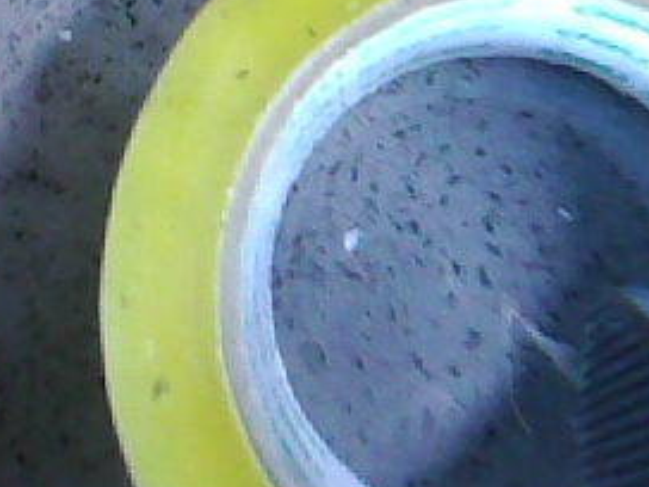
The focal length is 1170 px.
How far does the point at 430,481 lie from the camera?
0.196 metres

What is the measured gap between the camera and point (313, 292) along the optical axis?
19.8cm

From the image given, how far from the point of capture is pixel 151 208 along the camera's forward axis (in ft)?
0.495

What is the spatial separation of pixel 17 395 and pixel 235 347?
2.47 inches

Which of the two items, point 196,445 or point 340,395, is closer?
point 196,445

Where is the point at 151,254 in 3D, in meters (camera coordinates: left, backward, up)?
(0.022, -0.150, -0.001)

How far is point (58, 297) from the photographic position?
19.9 cm

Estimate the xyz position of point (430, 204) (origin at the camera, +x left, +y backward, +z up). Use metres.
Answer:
(-0.018, -0.198, 0.007)

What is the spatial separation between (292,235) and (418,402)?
0.111ft

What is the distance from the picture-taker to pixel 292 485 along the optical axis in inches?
6.02

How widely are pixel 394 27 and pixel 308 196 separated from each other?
0.050 metres

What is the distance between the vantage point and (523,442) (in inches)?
7.70

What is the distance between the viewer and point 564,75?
0.642ft

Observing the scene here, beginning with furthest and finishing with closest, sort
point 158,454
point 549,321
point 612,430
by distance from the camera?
point 549,321
point 158,454
point 612,430

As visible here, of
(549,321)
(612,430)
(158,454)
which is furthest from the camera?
(549,321)

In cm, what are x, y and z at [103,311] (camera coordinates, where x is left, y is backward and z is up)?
(2.8, -15.0, -0.9)

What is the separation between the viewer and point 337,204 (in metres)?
0.198

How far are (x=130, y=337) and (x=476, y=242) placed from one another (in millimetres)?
69

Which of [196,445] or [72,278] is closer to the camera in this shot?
[196,445]

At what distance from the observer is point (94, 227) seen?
19.9cm

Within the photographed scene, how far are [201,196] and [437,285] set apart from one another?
59mm

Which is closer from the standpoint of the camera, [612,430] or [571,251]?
[612,430]

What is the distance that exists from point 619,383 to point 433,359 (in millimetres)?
90
